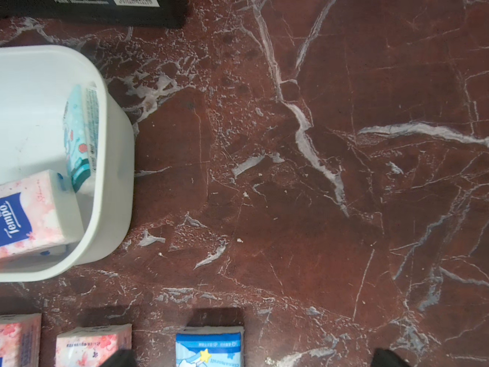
Which image half, left or right, should the arm drop a lid in so it is on the other side from the pink packet @ 13,220?
right

Turned upside down, would this picture show the pink packet @ 13,220 on the gripper's right?
yes

Which side of the image centre has room free of the white storage box @ 110,154, right or left?
right

